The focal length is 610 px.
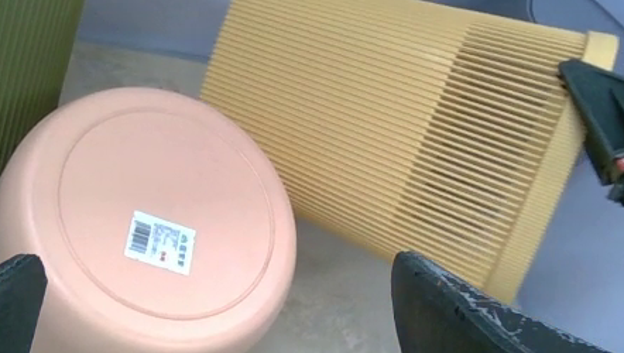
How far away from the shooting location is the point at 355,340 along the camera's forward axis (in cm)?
73.1

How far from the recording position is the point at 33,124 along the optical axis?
0.489m

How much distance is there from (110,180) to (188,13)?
0.426 metres

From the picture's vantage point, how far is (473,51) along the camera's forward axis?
0.465 meters

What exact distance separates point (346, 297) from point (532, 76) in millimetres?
395

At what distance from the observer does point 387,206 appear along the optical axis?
1.599 feet

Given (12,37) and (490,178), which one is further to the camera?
(490,178)

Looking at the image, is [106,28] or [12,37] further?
[106,28]

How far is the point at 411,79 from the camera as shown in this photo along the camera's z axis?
18.56 inches

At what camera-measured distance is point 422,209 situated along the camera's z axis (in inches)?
18.78

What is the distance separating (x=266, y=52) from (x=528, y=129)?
0.700ft

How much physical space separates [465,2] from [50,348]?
0.729m

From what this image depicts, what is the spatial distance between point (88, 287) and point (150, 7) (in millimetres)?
478

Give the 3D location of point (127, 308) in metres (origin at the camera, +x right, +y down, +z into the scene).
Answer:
(-0.106, 0.076, 0.341)

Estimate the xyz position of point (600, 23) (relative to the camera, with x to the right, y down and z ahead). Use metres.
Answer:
(0.360, -0.193, 0.796)

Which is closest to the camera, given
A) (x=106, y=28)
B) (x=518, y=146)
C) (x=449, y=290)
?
(x=449, y=290)

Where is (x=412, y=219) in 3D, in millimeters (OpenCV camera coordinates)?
(77, 33, 482)

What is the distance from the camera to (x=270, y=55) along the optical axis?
508mm

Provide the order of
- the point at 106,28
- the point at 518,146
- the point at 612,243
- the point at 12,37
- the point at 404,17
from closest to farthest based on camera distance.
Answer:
the point at 12,37 < the point at 518,146 < the point at 404,17 < the point at 106,28 < the point at 612,243

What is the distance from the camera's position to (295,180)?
1.671 feet

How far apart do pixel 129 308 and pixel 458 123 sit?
271 mm

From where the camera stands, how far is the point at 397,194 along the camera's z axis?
1.582 ft

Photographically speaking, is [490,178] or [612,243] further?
[612,243]
